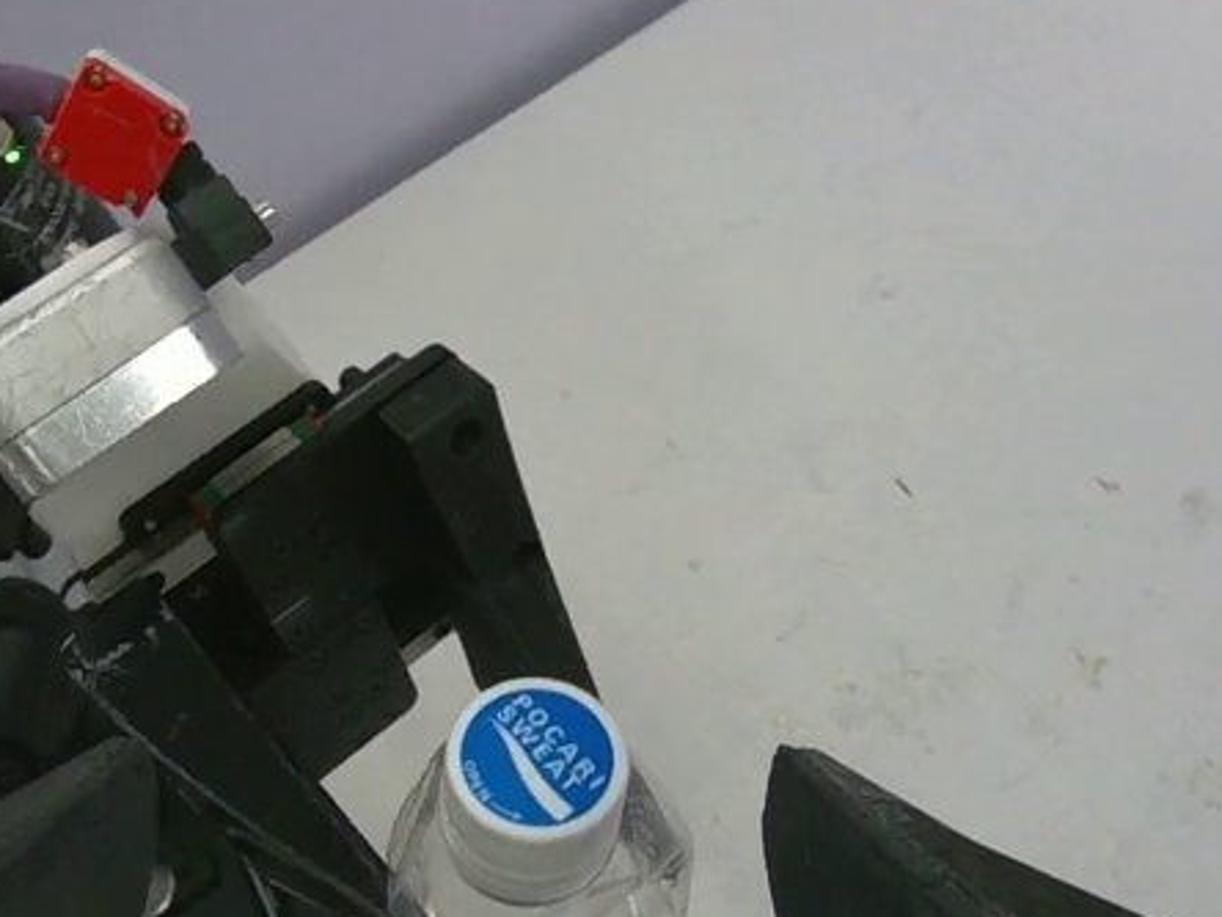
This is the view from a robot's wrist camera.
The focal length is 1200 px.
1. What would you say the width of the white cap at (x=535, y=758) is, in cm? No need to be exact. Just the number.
3
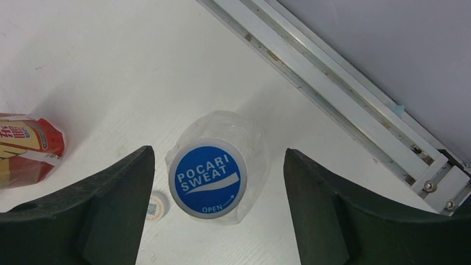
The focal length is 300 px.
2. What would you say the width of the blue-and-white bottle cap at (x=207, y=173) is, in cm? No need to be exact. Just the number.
3
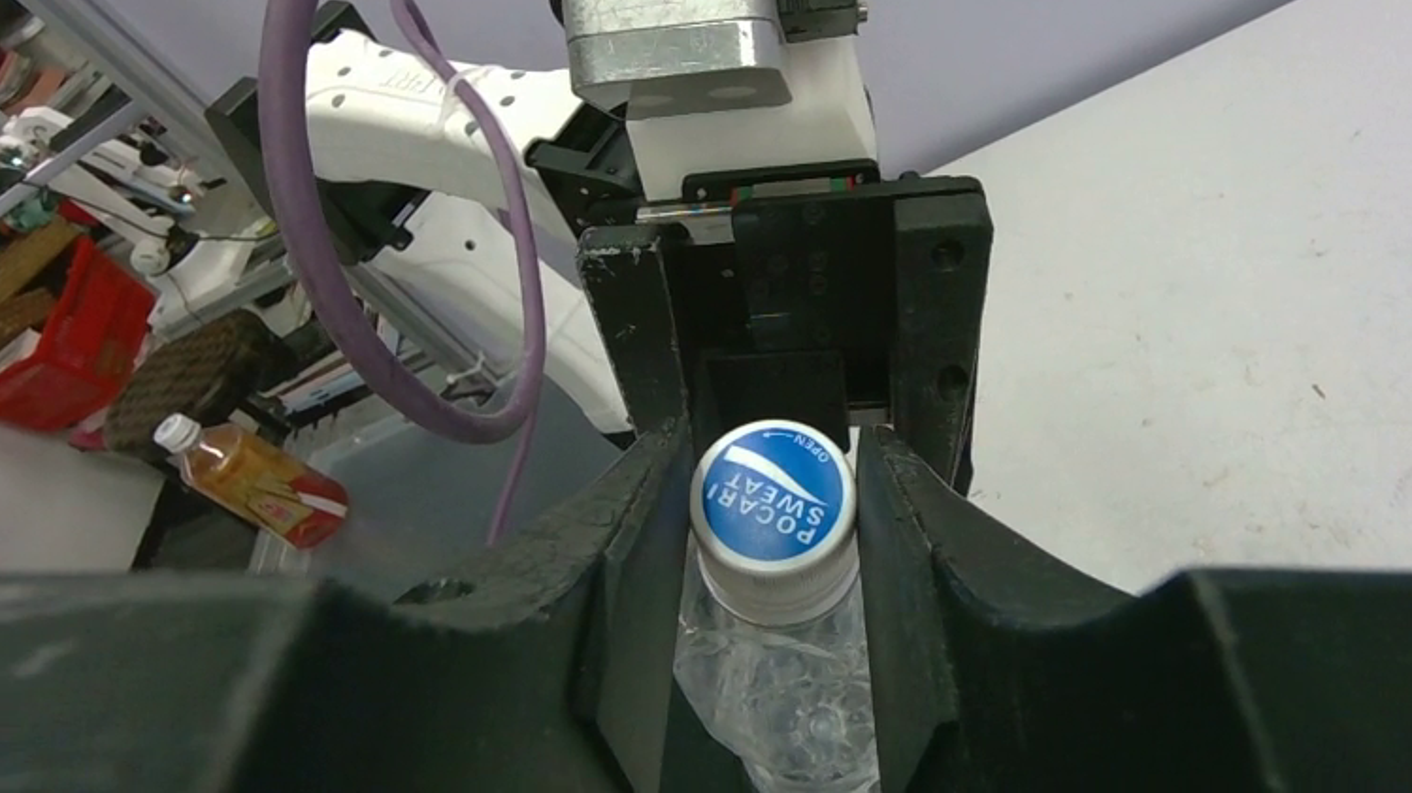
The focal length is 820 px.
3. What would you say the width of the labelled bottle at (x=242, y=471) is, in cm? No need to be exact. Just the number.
7
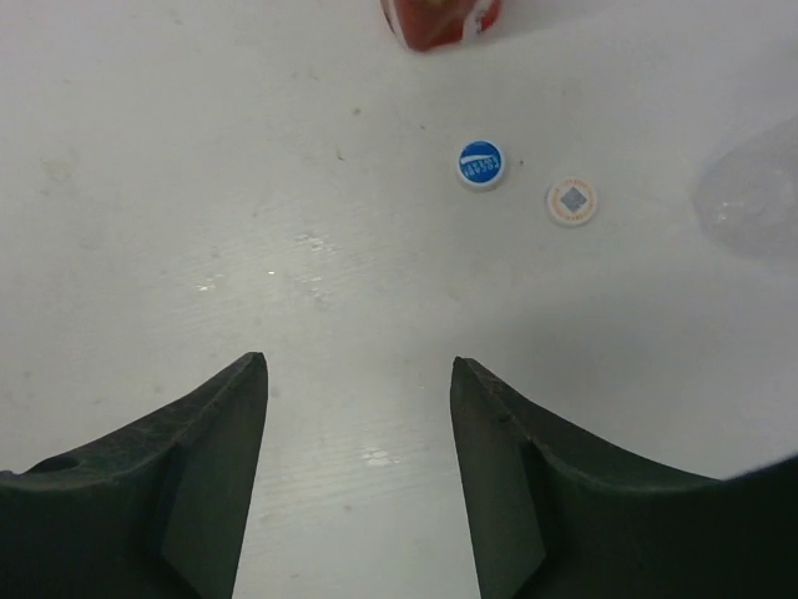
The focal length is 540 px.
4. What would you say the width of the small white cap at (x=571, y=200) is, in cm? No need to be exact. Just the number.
3
